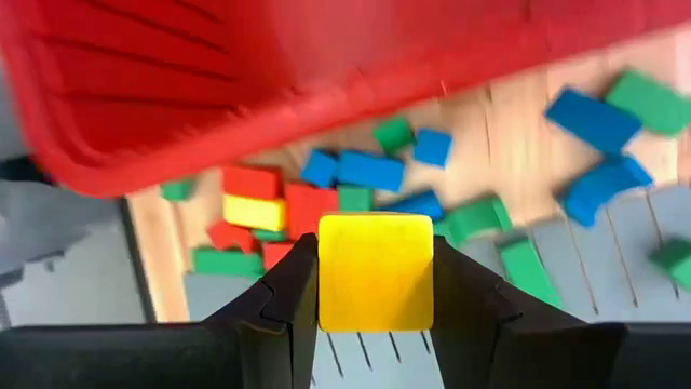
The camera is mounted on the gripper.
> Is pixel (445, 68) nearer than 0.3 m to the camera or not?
Yes
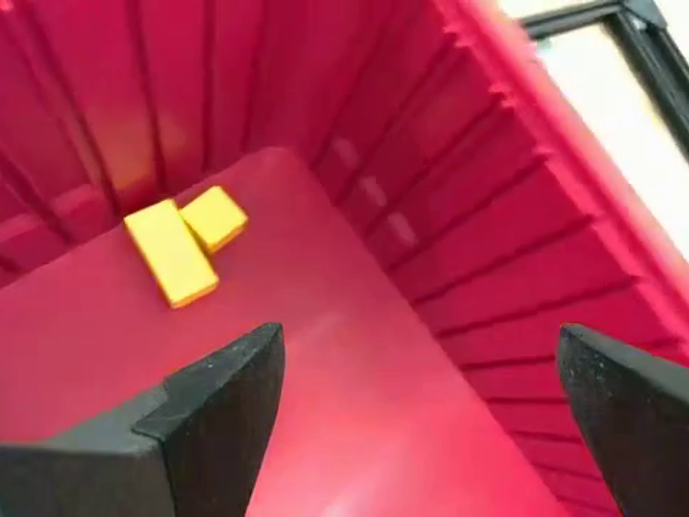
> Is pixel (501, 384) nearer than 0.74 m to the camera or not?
Yes
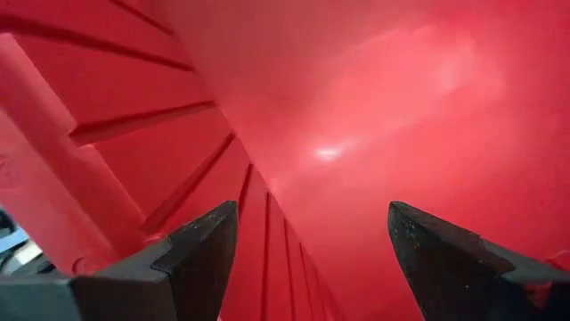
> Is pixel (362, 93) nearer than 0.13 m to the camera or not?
No
